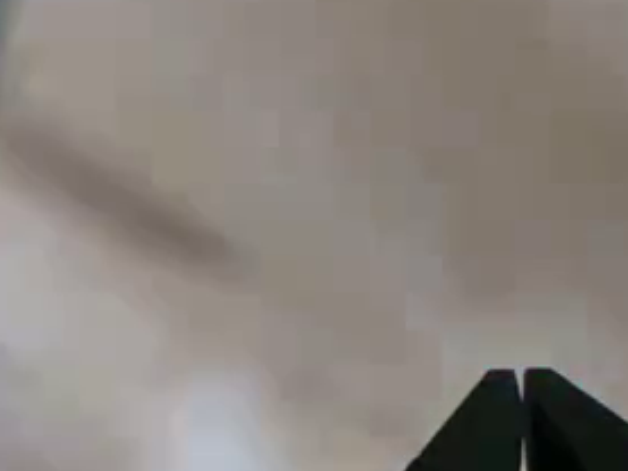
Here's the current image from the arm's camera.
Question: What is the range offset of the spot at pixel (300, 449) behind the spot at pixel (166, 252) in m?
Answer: Approx. 0.021 m.

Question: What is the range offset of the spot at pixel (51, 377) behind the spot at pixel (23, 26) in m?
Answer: Approx. 0.033 m.

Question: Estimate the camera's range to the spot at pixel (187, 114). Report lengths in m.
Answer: Approx. 0.102 m.

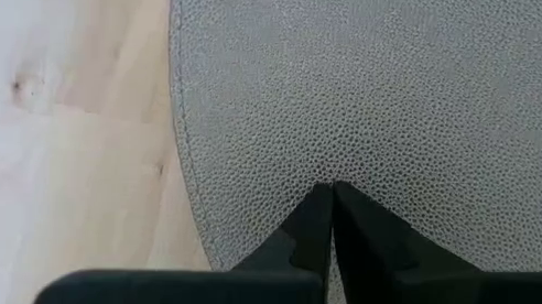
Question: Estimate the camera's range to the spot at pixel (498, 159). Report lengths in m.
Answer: Approx. 0.103 m.

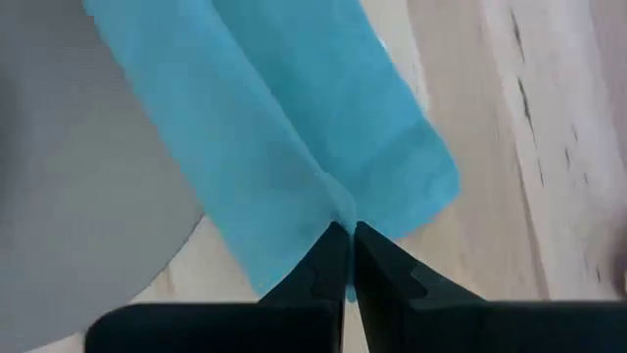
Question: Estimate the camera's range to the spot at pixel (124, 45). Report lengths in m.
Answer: Approx. 0.186 m.

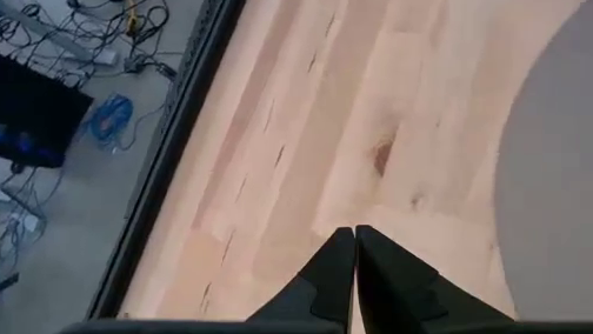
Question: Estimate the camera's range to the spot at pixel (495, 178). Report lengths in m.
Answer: Approx. 0.240 m.

